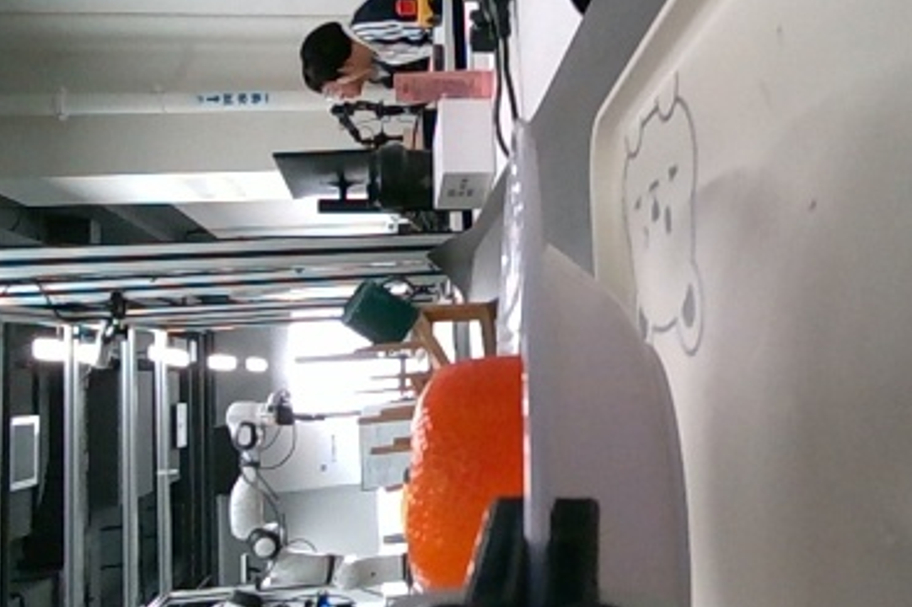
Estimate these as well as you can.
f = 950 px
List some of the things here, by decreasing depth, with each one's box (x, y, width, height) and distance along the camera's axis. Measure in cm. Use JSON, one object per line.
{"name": "white box", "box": [433, 98, 64, 111], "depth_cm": 113.3}
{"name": "green bin", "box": [342, 280, 78, 64], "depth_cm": 113.2}
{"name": "orange fruit", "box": [403, 356, 121, 234], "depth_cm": 20.9}

